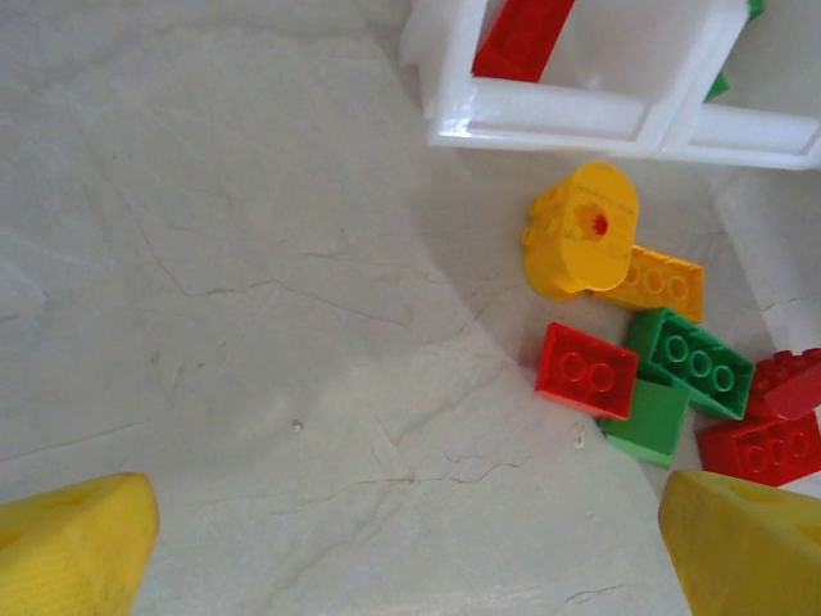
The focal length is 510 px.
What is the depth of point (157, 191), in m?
0.20
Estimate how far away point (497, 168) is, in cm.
25.5
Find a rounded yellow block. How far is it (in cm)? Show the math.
Location: (577, 240)
Edge pixels: (532, 222), (633, 240)
Size in pixels = sqrt((633 - 532)^2 + (240 - 222)^2) = 103 px
Real size: about 4.7 cm
Depth = focal length * real size / size in pixels = 510 * 4.7 / 103 = 23.3 cm
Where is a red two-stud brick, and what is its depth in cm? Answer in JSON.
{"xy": [585, 372], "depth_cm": 22.8}
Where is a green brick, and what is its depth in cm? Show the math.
Location: (648, 435)
Edge pixels: (631, 455), (654, 383)
Size in pixels = sqrt((654 - 631)^2 + (455 - 383)^2) = 76 px
Real size: about 3.7 cm
Depth = focal length * real size / size in pixels = 510 * 3.7 / 76 = 24.8 cm
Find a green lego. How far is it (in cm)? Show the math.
Location: (680, 356)
Edge pixels: (632, 328), (747, 398)
Size in pixels = sqrt((747 - 632)^2 + (398 - 328)^2) = 135 px
Real size: about 6.8 cm
Depth = focal length * real size / size in pixels = 510 * 6.8 / 135 = 25.7 cm
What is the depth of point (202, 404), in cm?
19.5
